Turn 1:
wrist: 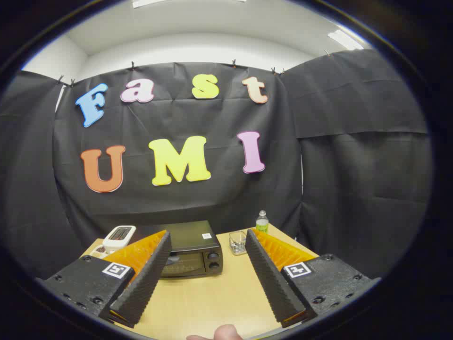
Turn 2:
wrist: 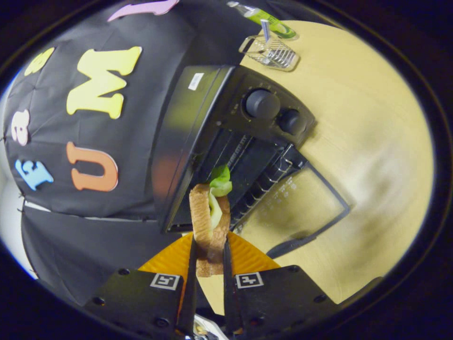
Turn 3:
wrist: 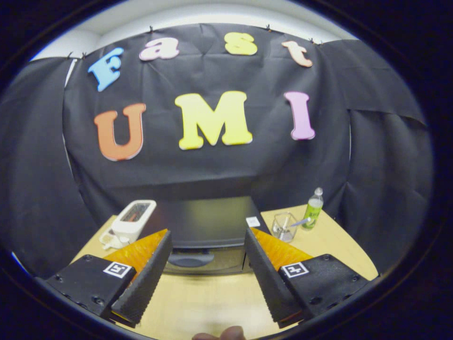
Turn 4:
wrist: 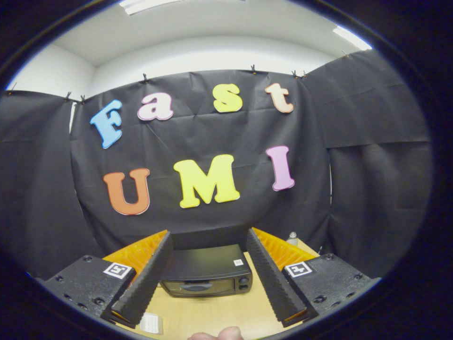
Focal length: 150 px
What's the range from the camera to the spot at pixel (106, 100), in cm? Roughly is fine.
76 cm
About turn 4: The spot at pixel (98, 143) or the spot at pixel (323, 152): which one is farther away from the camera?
The spot at pixel (323, 152)
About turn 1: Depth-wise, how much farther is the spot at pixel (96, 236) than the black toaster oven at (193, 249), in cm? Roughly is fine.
18 cm
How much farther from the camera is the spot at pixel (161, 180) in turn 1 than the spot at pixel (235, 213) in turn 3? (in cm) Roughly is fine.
42 cm
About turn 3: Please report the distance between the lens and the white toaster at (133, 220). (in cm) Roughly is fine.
40 cm
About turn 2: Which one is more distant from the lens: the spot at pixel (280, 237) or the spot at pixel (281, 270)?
The spot at pixel (280, 237)
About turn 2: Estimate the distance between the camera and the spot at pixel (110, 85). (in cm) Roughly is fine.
36 cm
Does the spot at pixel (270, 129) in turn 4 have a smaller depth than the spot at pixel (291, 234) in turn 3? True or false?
False
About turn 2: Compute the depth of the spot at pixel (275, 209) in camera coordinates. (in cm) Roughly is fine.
29 cm
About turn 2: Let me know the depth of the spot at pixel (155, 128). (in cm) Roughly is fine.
55 cm
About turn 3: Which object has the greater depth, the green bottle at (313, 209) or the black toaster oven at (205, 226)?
The green bottle
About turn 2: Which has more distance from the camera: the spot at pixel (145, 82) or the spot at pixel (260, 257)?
The spot at pixel (145, 82)
